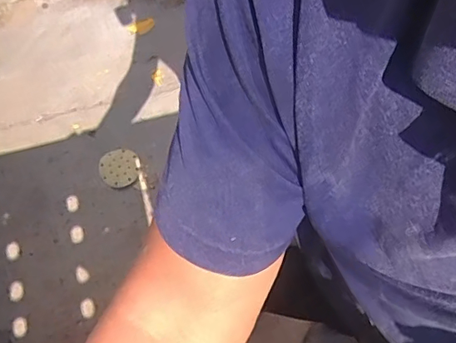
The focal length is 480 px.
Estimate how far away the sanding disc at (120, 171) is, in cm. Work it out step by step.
Opposite edges: (119, 148), (119, 188)
Real size ≈ 13.4 cm
Size in pixels = 188 - 148 = 40 px
Depth = focal length * real size / size in pixels = 480 * 13.4 / 40 = 160.8 cm
